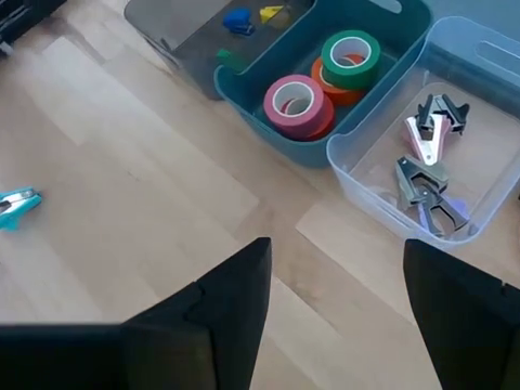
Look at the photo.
<question>How far do I shift left or right to line up with the teal bin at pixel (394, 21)?</question>
<answer>84 mm to the right</answer>
<question>Can you tell how far the teal bin is from the camera?</question>
<answer>382 mm</answer>
